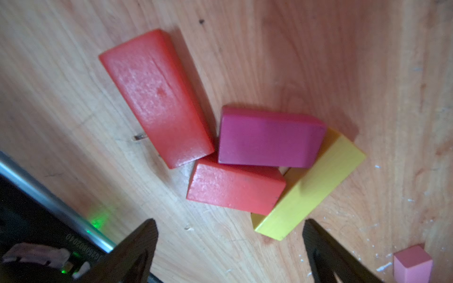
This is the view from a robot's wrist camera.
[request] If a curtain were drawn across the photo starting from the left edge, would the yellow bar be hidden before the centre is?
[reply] No
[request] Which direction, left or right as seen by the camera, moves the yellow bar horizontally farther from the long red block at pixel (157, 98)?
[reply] Right
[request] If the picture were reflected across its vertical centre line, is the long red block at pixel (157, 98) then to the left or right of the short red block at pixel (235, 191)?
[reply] Right
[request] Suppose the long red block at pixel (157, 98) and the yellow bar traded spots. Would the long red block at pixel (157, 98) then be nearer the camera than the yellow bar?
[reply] No
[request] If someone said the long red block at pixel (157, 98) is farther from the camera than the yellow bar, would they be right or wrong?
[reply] Wrong
